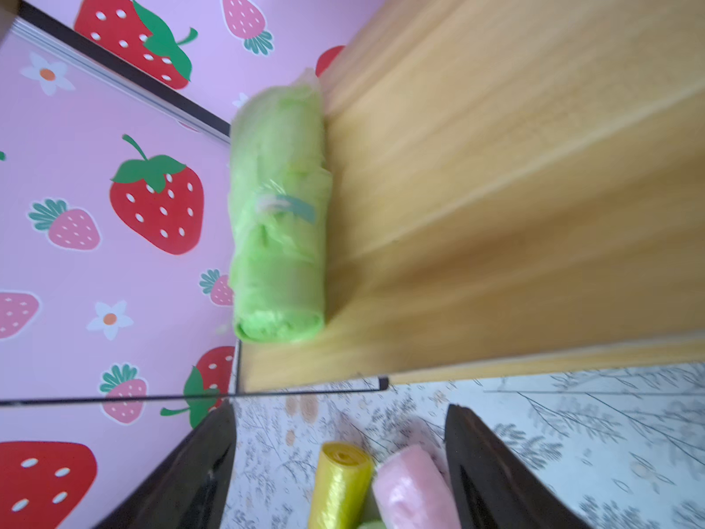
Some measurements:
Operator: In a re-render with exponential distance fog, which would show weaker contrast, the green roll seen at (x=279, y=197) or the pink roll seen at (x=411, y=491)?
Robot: the pink roll
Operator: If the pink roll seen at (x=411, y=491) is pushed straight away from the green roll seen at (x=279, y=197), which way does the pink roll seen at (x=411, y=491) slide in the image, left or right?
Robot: right
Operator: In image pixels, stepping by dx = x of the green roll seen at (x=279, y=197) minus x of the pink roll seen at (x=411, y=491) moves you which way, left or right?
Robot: left
